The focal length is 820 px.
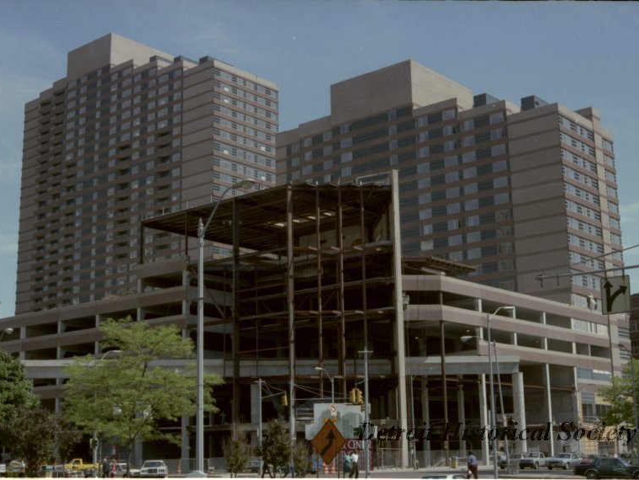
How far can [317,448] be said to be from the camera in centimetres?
2167

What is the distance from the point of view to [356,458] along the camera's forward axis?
197 ft

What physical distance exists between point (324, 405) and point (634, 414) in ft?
198

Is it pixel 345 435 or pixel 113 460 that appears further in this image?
pixel 113 460

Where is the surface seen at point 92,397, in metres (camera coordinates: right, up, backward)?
(-15.82, -10.91, -57.14)

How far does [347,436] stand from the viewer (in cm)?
2688

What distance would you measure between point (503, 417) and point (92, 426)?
4081cm

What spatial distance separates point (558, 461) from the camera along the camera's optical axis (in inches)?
3082

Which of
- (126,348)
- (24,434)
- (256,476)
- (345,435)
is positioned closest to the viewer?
(345,435)

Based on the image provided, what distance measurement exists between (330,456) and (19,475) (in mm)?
37477

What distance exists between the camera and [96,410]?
179ft

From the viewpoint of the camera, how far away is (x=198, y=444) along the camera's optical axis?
86.3ft

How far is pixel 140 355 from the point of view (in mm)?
56550

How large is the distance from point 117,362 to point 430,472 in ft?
112

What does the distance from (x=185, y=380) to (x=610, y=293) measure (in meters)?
38.4

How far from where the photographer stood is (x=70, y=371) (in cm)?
5798

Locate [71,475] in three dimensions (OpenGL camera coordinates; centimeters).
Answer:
(-1989, -1882, -6579)

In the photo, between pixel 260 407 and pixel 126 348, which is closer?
pixel 126 348

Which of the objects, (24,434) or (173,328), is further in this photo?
(173,328)

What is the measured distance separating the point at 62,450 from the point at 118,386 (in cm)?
557

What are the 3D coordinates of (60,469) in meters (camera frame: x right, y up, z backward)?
(-21.46, -18.96, -67.98)

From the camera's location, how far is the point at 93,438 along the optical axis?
60.7 m

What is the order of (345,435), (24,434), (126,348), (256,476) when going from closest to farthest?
(345,435) → (24,434) → (126,348) → (256,476)
